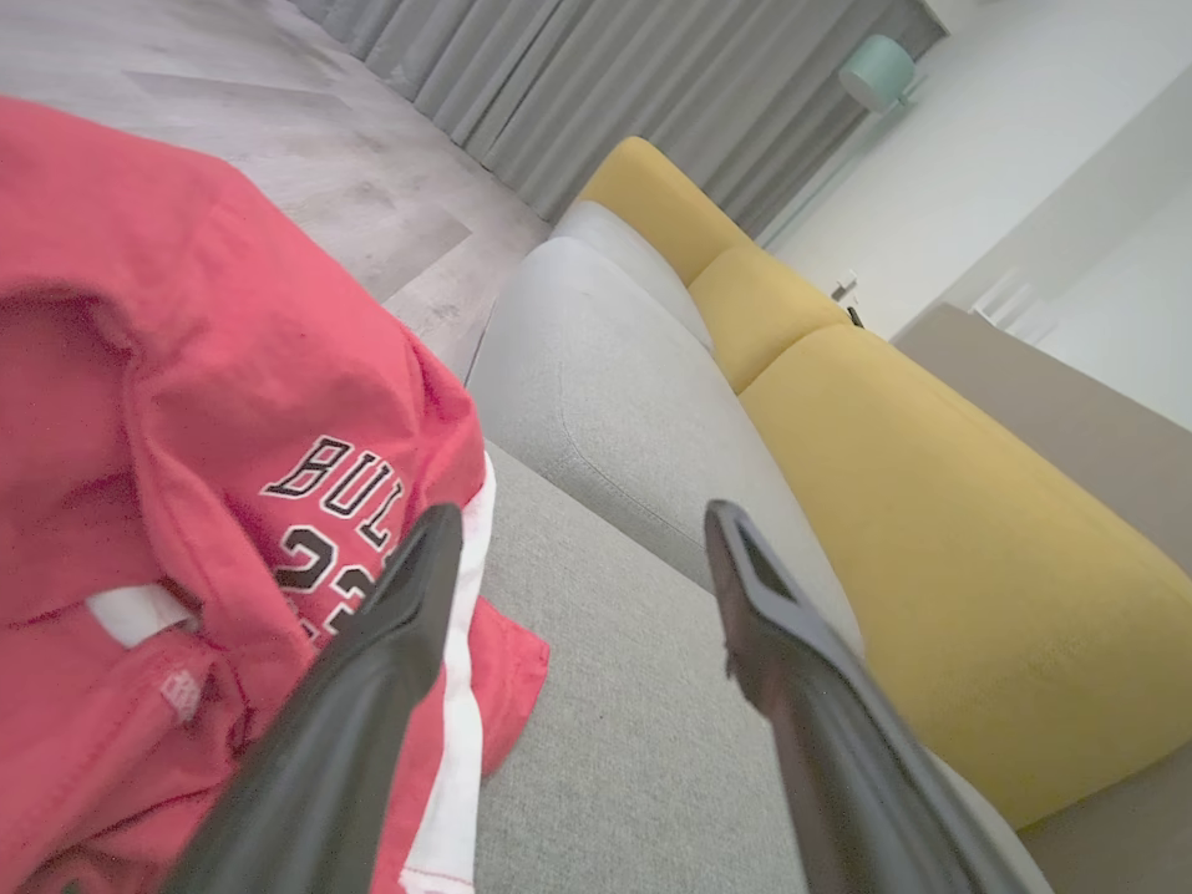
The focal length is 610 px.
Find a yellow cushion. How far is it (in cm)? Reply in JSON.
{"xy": [1041, 630], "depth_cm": 70.0}
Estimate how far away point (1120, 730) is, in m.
0.71
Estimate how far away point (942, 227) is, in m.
1.95
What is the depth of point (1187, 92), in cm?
147.4
